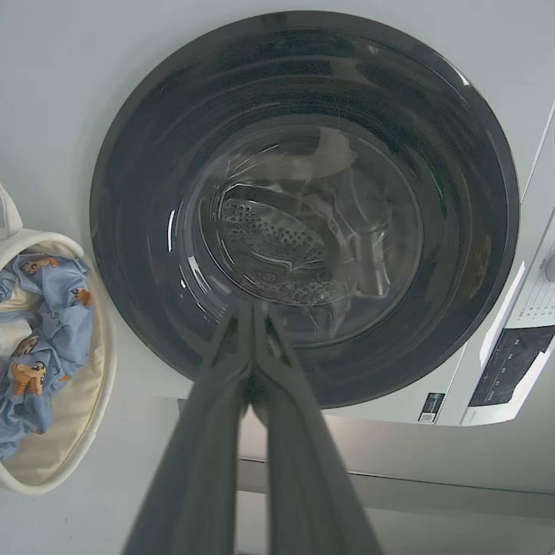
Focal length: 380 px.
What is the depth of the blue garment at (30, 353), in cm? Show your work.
Physical size ≈ 20.9 cm
Opposite edges: (24, 436), (39, 254)
Size in pixels = √((39 - 24)² + (436 - 254)²) = 183 px
Depth = focal length × physical size / size in pixels = 380 × 20.9 / 183 = 43.4 cm
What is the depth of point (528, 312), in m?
0.493
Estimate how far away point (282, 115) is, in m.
0.401
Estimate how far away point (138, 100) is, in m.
0.378
